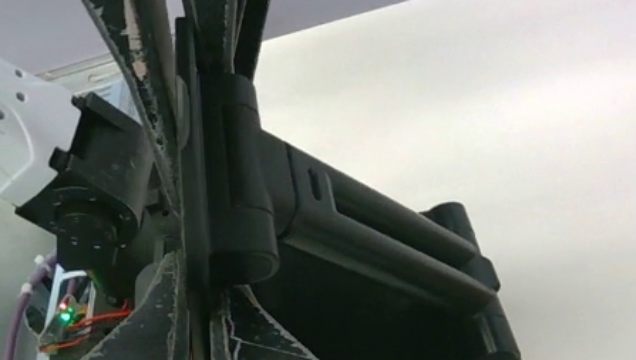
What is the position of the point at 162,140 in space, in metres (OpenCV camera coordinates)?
(-0.039, -0.010, 0.149)

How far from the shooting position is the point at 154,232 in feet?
1.402

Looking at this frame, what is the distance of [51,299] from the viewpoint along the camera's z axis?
0.453 m

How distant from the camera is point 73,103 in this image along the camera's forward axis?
1.177ft

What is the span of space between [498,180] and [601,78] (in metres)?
0.118

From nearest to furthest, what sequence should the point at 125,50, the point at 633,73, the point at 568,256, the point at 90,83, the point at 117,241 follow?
the point at 125,50 → the point at 117,241 → the point at 568,256 → the point at 633,73 → the point at 90,83

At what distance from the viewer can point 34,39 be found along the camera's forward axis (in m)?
0.646

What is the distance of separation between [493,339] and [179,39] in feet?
0.375

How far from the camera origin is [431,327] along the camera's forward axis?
0.174 metres

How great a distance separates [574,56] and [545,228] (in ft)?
0.543

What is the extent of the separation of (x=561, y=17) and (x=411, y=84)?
0.132 meters

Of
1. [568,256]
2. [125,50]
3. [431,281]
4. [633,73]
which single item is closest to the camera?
[125,50]

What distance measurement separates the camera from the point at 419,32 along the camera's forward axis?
1.891 feet

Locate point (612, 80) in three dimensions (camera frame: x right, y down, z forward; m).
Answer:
(0.210, -0.072, 0.492)

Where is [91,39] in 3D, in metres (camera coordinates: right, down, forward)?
(-0.250, -0.157, 0.654)

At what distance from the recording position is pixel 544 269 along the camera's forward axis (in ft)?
1.324

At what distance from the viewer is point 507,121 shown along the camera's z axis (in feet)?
1.597

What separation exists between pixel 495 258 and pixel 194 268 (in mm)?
333

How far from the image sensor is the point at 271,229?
0.118 m

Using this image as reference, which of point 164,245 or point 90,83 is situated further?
point 90,83

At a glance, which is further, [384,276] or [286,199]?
[384,276]

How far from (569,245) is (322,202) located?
0.313 m
